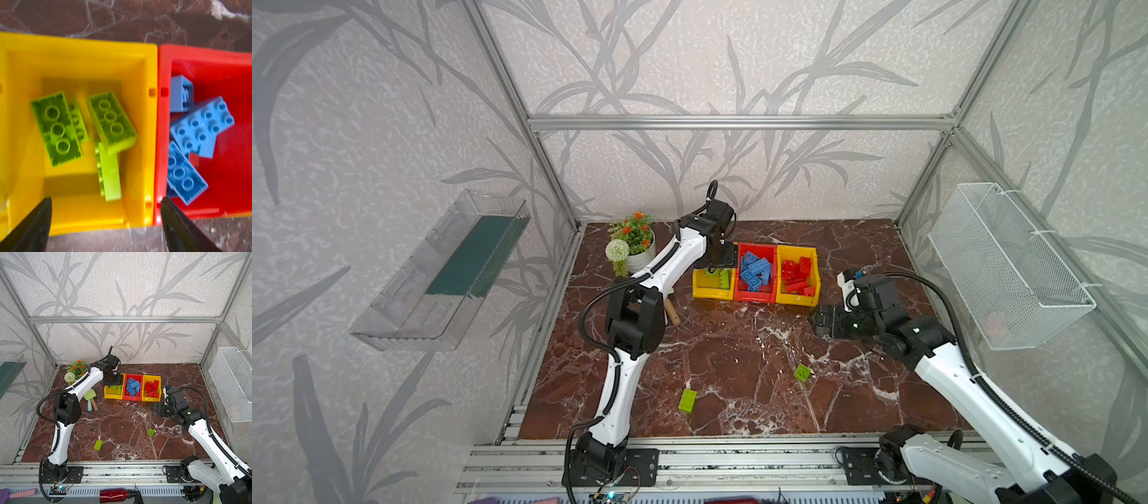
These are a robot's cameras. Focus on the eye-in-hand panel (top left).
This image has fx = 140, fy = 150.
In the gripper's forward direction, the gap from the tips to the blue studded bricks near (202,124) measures 7.6 centimeters.
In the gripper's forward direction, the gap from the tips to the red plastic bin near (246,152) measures 6.1 centimeters.
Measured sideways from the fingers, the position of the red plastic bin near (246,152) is 15.2 centimeters to the right.
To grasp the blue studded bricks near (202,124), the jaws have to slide right.
